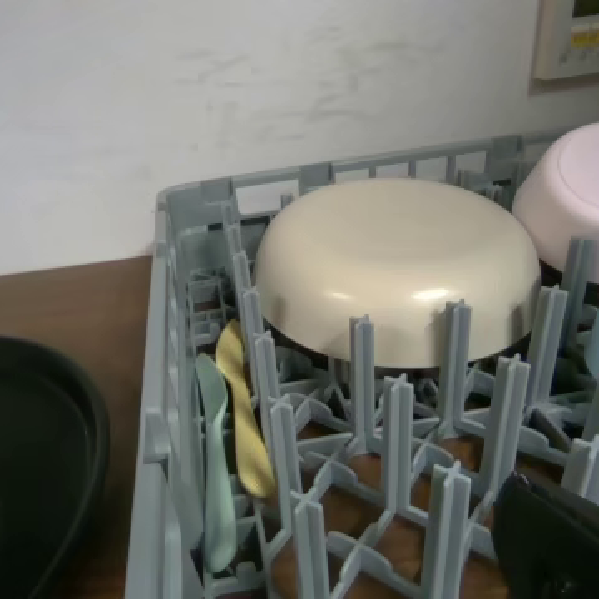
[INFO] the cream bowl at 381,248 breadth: 179 mm
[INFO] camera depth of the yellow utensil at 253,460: 292 mm
